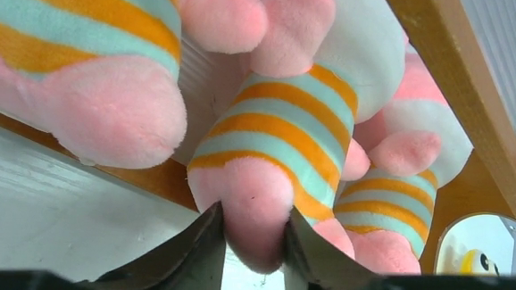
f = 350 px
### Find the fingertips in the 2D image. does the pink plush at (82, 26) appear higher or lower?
higher

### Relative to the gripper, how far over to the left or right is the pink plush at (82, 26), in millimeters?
left 44 millimeters

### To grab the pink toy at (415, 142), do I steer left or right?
right

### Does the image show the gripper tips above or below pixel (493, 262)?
above

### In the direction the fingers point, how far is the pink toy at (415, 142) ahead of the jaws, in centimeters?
6.3 centimeters

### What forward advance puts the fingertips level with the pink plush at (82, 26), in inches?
0.2 inches

